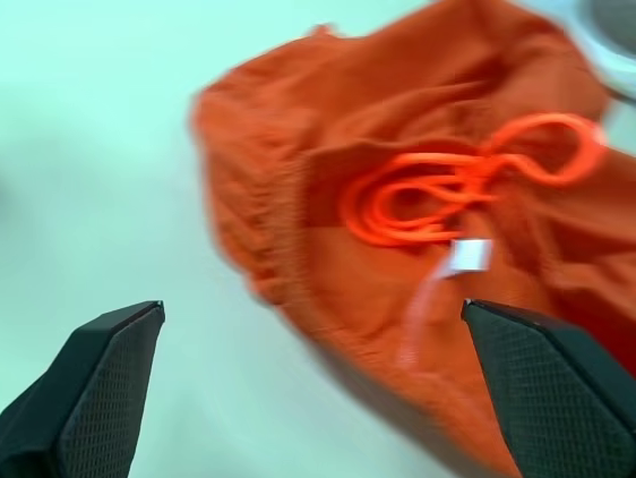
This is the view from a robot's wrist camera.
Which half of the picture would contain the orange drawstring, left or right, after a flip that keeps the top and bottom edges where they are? Left.
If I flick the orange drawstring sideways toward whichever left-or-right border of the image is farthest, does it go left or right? Left.
